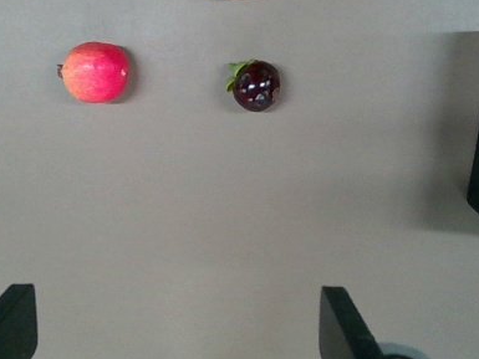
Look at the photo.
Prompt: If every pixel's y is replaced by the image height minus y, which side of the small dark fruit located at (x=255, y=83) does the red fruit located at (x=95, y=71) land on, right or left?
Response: Left

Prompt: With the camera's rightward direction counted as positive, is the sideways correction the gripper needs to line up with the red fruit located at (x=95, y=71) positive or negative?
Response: Negative

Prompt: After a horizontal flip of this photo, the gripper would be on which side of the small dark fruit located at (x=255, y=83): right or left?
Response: Right

